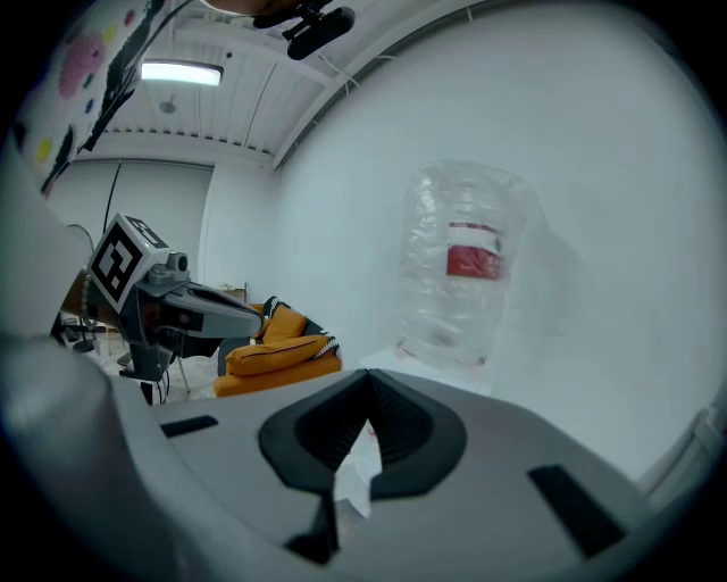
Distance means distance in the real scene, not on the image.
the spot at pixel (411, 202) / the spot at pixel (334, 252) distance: 74 cm
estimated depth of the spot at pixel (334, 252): 104 cm
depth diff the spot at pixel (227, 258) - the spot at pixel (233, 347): 90 cm
